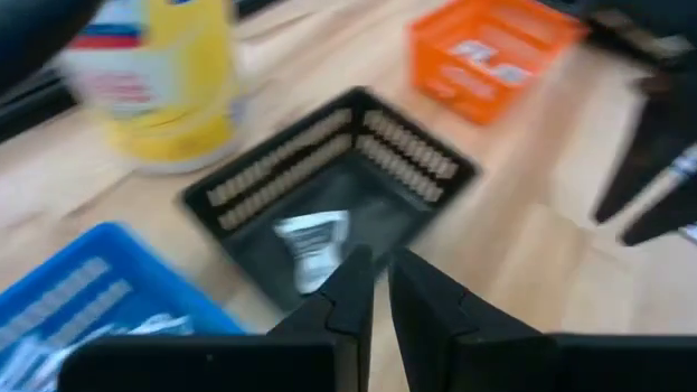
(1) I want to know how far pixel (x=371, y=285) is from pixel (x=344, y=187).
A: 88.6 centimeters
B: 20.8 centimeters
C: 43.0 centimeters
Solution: B
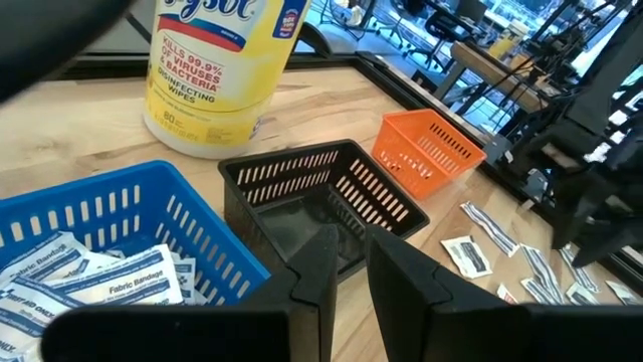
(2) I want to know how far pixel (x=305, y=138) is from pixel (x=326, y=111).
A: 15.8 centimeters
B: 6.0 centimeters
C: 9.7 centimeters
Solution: C
